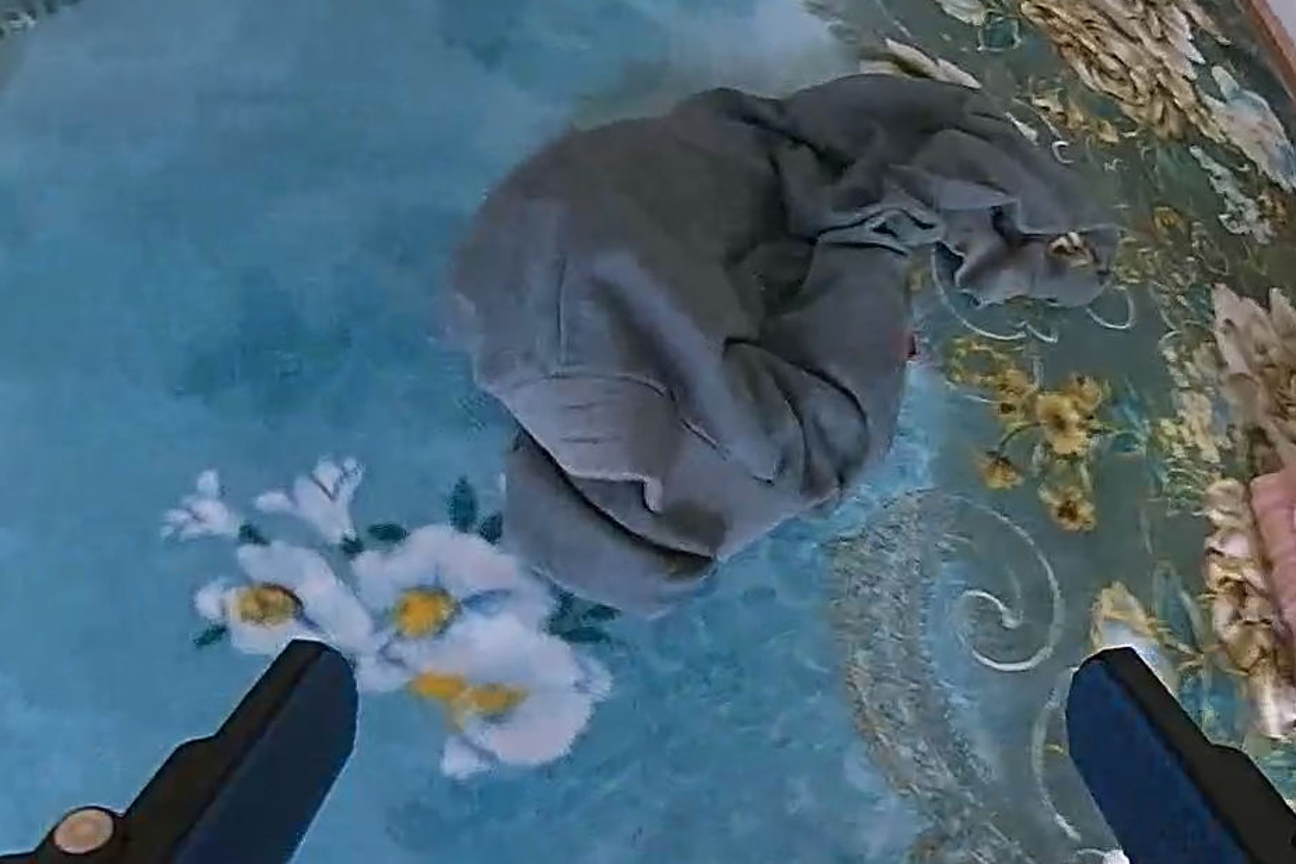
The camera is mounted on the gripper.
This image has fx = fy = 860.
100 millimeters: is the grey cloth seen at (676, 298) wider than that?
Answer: yes
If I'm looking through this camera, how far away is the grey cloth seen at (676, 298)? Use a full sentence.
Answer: The grey cloth seen at (676, 298) is at a depth of 0.35 meters.
